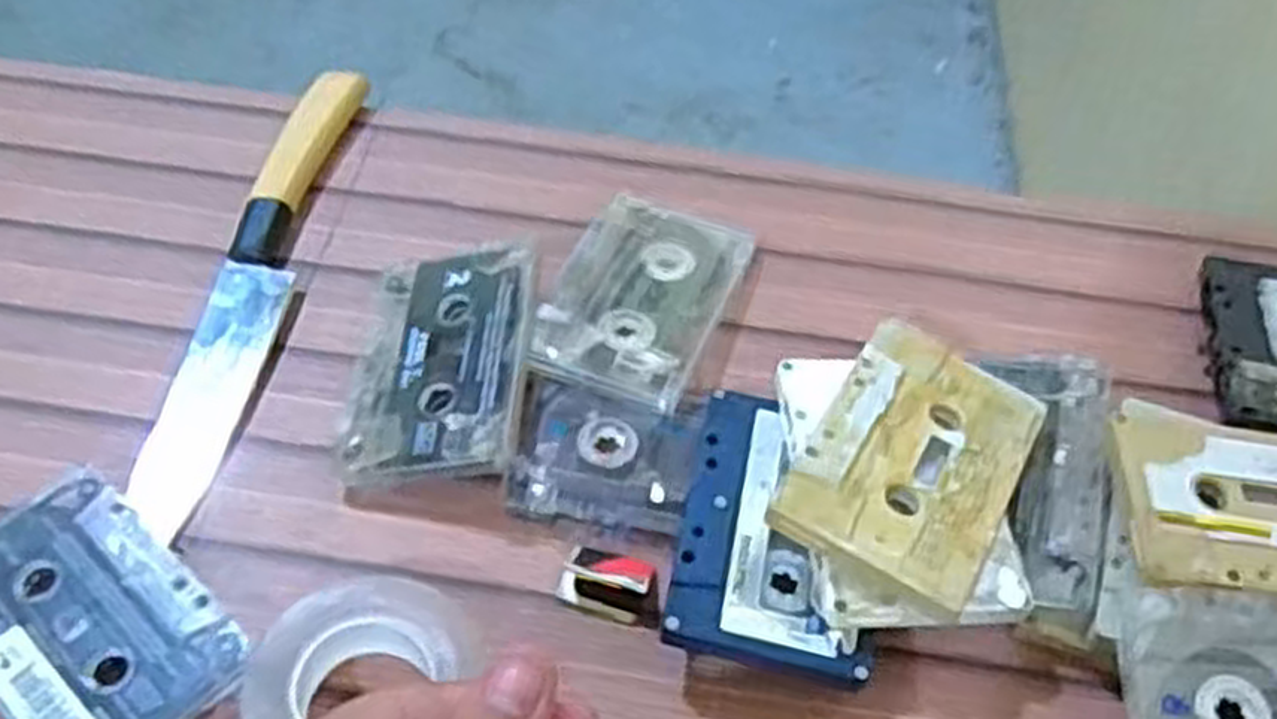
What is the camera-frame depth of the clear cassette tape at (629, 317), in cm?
45.9
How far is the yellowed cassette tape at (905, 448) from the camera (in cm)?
37.9
